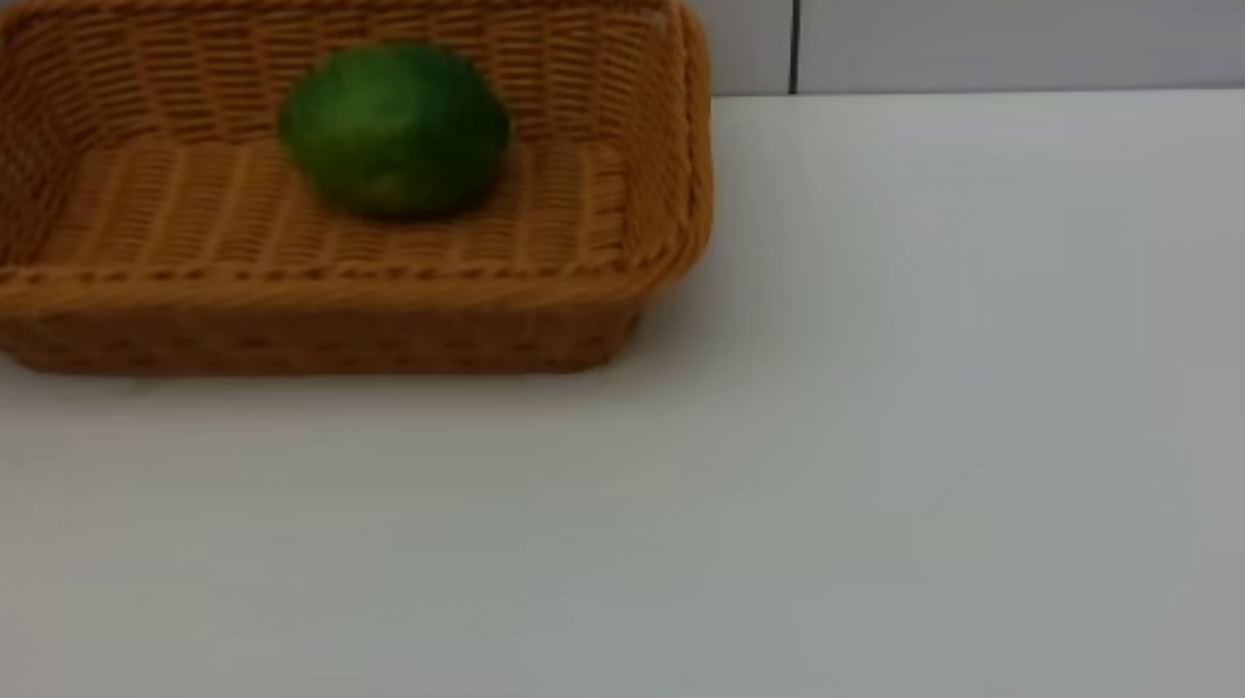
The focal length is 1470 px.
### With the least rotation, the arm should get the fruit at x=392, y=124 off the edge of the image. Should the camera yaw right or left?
Right

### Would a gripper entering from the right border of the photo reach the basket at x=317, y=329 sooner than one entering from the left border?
No

